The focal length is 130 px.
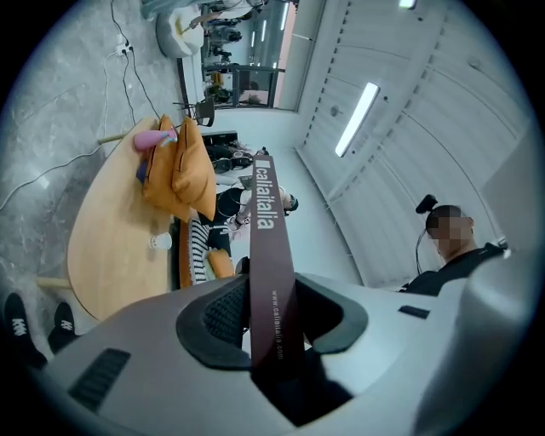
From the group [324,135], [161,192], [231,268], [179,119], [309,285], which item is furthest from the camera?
[324,135]

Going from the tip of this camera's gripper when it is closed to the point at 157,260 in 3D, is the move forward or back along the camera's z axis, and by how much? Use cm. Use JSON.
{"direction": "forward", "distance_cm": 36.3}

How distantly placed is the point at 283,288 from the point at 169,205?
66.5cm

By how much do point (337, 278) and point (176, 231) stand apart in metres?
2.488

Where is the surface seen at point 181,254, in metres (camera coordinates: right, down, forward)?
(-0.940, 0.424, 1.177)

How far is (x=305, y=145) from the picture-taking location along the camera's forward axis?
332.8cm

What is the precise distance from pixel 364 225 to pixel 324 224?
72.2 cm

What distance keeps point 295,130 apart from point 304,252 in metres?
2.997

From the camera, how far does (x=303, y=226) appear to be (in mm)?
2319

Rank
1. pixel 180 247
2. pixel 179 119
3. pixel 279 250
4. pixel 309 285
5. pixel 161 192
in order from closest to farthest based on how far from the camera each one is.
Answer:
pixel 309 285
pixel 279 250
pixel 161 192
pixel 180 247
pixel 179 119

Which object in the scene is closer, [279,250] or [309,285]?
[309,285]

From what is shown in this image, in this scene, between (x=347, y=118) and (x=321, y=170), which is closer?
(x=347, y=118)

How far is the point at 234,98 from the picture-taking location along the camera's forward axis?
2214 mm

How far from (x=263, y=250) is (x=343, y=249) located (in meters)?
2.563

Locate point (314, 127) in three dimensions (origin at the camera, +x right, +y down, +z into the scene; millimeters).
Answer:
(1097, -2167, 2754)

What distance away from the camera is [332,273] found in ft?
6.333

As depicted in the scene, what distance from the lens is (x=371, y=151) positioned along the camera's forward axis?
4.903 feet

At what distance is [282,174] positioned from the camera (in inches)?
115.39

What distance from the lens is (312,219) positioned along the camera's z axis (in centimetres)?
242.6

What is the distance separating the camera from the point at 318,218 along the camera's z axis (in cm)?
245.4

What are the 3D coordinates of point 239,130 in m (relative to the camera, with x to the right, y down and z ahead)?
(-0.707, -1.926, 2.619)

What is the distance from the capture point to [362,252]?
2011 millimetres

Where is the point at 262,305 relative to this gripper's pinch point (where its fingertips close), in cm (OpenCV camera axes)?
(-1.3, 0.9, -3.3)

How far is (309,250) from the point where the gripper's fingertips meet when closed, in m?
2.172

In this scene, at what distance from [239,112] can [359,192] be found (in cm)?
286.2

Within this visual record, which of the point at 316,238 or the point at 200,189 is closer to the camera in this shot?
the point at 200,189

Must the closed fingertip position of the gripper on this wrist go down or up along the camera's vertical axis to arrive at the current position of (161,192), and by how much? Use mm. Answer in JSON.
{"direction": "up", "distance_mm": 145}
